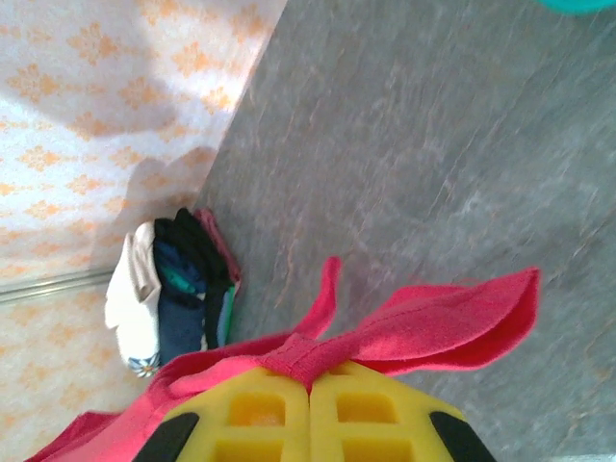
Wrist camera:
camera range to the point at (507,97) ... 0.307 meters
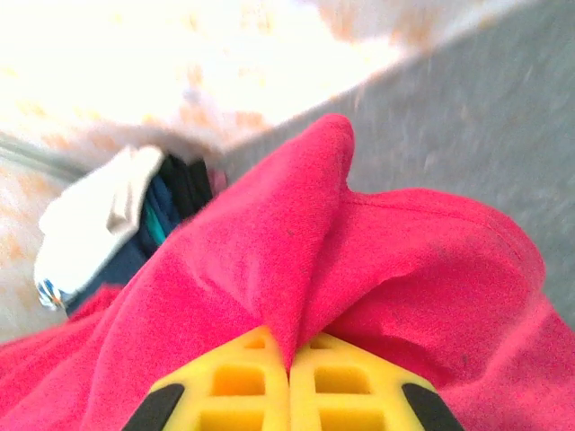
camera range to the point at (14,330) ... 0.635 meters
